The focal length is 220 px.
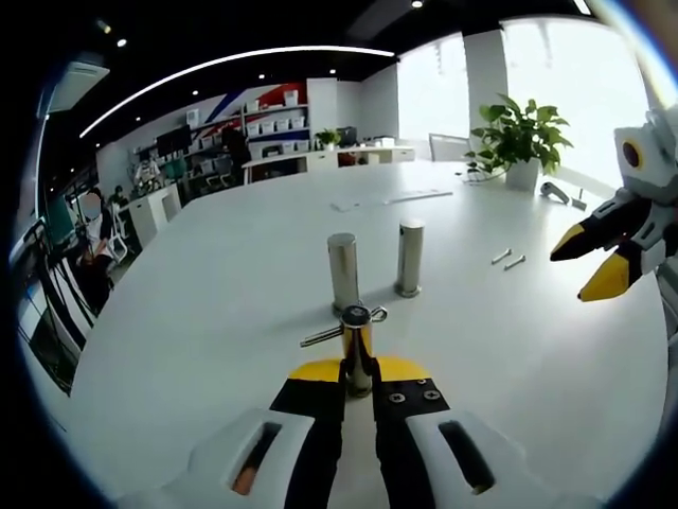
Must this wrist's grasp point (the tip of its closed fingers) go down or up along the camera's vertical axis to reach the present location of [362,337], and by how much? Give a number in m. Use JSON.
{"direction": "up", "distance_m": 0.025}

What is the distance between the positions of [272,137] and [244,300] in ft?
16.645

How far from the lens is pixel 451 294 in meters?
0.189

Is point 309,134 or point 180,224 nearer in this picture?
point 180,224

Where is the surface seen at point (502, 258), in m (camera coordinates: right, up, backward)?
(0.185, 0.002, -0.236)

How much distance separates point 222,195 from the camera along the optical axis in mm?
690

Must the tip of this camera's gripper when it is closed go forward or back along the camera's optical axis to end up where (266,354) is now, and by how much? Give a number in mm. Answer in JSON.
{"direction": "forward", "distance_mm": 27}

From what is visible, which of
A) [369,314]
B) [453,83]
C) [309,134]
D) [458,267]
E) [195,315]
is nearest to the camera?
[369,314]

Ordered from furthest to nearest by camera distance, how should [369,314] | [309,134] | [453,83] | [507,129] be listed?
1. [309,134]
2. [453,83]
3. [507,129]
4. [369,314]

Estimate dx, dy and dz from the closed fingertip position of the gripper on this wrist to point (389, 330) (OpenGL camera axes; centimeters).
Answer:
(2.3, 0.6, -4.4)

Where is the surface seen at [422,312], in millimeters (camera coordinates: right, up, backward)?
(55, -43, -173)

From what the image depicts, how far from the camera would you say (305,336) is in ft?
0.519

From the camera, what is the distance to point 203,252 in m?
0.293

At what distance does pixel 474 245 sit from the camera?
0.267 meters

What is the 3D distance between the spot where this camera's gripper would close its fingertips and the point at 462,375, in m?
0.068

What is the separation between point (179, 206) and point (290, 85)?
12.325 feet

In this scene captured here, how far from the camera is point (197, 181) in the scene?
150.72 inches

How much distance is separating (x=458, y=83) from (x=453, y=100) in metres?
0.303

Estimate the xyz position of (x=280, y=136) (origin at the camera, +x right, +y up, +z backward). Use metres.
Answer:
(-1.615, 2.699, -4.203)

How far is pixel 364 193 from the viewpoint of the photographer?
1.681 feet

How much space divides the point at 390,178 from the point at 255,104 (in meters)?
4.876

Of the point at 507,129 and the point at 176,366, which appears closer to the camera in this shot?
the point at 176,366

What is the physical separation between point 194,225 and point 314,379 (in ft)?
1.684

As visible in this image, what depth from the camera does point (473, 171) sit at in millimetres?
588

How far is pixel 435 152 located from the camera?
56.26 inches

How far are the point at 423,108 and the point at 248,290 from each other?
4.142 m

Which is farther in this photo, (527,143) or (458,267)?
(527,143)
